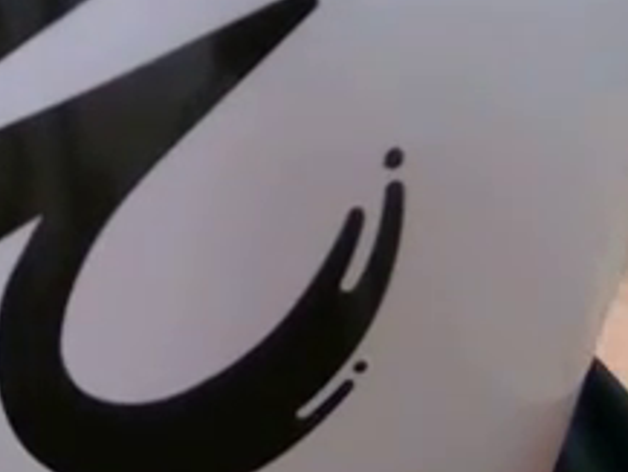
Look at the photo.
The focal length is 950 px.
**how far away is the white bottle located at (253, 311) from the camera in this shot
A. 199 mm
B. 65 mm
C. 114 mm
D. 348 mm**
B

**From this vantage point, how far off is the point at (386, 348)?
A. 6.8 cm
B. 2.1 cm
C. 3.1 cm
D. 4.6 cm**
A

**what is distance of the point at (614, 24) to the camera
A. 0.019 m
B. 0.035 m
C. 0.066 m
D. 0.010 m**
C

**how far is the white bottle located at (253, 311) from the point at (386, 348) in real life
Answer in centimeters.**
1.0 cm

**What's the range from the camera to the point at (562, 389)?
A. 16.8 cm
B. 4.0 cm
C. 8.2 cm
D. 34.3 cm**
C

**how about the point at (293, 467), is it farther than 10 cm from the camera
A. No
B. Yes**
A

